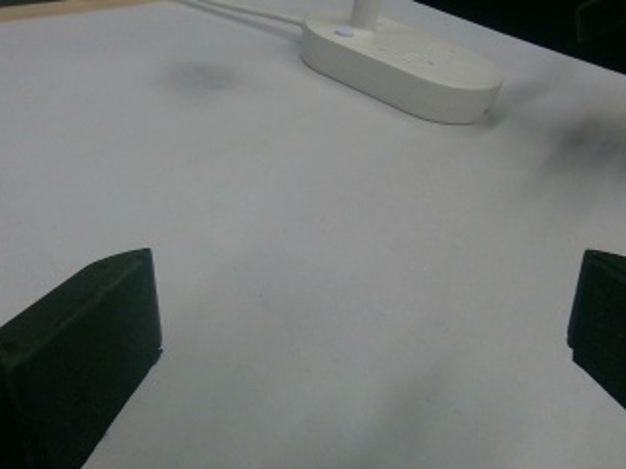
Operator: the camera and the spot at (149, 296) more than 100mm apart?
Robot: no
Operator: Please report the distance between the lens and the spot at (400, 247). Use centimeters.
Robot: 21.8cm
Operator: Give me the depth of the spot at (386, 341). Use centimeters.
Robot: 17.7cm
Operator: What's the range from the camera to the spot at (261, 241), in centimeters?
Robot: 20.8cm
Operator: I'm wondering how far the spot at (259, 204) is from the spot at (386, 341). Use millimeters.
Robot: 99mm
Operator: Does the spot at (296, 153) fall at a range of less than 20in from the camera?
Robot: yes
